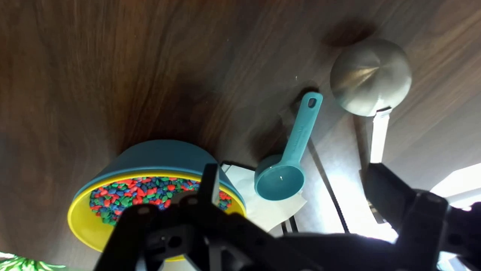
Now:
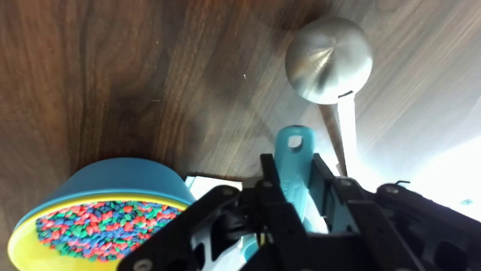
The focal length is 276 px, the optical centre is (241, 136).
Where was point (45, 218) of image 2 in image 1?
[102, 186]
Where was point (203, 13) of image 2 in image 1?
[273, 18]
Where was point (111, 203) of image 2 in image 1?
[156, 180]
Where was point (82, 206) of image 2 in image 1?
[133, 180]
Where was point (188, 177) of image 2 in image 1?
[223, 165]
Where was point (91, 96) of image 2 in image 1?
[158, 81]
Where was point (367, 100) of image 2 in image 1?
[400, 112]
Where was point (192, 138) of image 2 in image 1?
[236, 129]
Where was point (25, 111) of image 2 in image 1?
[98, 88]
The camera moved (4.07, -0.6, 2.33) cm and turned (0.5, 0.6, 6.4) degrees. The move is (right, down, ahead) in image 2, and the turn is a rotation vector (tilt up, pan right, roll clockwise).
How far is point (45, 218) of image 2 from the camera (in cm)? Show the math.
In image 1: (102, 186)
Lens distortion: small
Without the rotation = (102, 186) rotated by (-0.5, -0.6, -6.4) degrees = (105, 204)
Disparity in x = 105 − 45 = 60 px
Pixels from centre = 105 − 241 = -136 px
Depth = (focal length × move right − pixels from centre × move ahead) ÷ disparity = (276 × 4.07 − (-136) × 2.33) ÷ 60 = (1123.32 − (-316.88)) ÷ 60 = 1440.2 ÷ 60 = 24.0 cm
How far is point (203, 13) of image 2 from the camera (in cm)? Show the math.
In image 1: (273, 18)
Lens distortion: small
Without the rotation = (273, 18) rotated by (-0.5, -0.6, -6.4) degrees = (257, 18)
Disparity in x = 257 − 203 = 54 px
Pixels from centre = 257 − 241 = 16 px
Depth = (focal length × move right − pixels from centre × move ahead) ÷ disparity = (276 × 4.07 − 16 × 2.33) ÷ 54 = (1123.32 − 37.28) ÷ 54 = 1086.04 ÷ 54 = 20.1 cm
